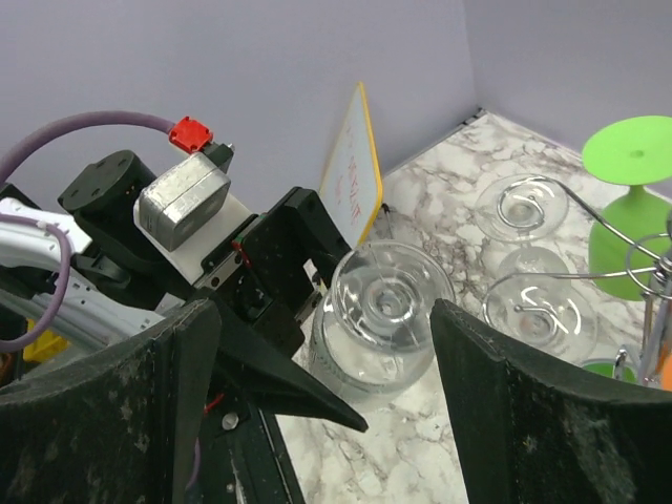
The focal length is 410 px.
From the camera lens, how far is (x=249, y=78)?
0.742 meters

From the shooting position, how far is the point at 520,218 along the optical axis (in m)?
0.325

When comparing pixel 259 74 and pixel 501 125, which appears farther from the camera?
pixel 501 125

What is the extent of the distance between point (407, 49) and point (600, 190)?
1.505ft

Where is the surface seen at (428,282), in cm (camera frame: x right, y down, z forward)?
(4.0, 1.3, 18.5)

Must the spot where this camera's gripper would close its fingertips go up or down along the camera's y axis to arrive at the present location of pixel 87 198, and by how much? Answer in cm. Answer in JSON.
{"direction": "up", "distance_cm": 5.5}

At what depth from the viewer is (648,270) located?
0.274 meters

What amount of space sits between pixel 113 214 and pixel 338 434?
0.479m

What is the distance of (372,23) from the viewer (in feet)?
2.548

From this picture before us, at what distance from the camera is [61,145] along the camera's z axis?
67.3 cm

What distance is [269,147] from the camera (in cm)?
83.8

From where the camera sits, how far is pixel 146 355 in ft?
0.309

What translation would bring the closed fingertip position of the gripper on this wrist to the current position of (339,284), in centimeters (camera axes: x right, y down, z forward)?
(0.6, -0.7, 3.4)

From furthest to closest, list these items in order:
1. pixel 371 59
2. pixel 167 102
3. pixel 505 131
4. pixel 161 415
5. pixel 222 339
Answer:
pixel 505 131, pixel 371 59, pixel 167 102, pixel 222 339, pixel 161 415

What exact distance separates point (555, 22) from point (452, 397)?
745 millimetres

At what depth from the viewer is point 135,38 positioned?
63.3cm

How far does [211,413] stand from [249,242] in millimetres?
559

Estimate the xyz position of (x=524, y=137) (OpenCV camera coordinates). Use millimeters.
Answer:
(388, -247, 855)

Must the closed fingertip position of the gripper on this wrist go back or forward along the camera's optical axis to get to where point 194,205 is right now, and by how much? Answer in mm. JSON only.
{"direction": "forward", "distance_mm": 51}

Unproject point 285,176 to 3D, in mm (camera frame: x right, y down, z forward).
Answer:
(-117, -169, 892)

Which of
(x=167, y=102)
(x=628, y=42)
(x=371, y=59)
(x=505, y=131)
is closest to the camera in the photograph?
(x=628, y=42)

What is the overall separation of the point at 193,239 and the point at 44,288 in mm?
383

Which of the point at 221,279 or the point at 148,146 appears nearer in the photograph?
the point at 221,279

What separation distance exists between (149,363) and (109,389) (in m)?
0.016

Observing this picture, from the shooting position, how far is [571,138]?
2.541 feet

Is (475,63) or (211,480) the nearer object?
(211,480)

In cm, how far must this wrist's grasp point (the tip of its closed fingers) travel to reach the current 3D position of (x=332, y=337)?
6.1
